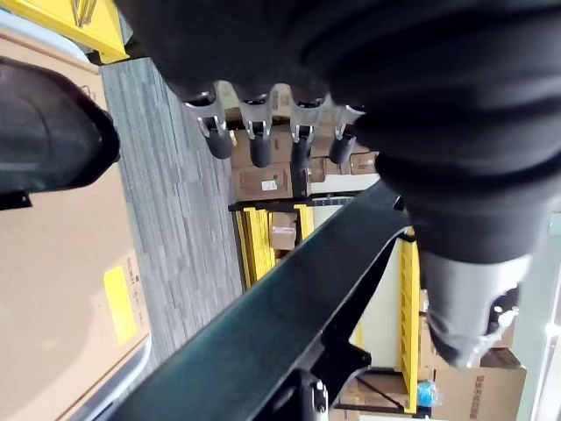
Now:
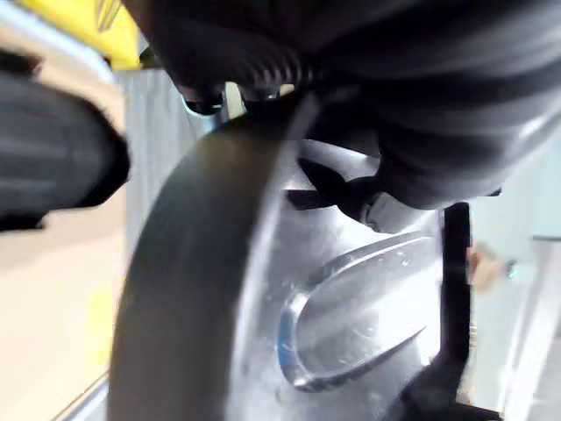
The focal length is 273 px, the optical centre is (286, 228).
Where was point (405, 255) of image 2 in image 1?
hidden
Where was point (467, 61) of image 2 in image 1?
on the gripper
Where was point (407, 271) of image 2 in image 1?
hidden
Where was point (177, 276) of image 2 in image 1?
on the gripper
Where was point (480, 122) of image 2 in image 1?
on the gripper
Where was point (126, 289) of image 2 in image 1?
on the gripper
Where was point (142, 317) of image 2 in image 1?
on the gripper
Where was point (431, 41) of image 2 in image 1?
on the gripper
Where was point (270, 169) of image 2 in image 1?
moved
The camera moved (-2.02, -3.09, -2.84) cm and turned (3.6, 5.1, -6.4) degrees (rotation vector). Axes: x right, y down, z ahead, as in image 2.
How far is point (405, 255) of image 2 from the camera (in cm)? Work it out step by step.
Same point in image 1: hidden, so can't triangulate
Depth ≈ 19.0 cm
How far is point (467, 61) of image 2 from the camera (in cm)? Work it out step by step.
Same point in image 1: it moves with the camera, so can't triangulate
Depth ≈ 4.5 cm
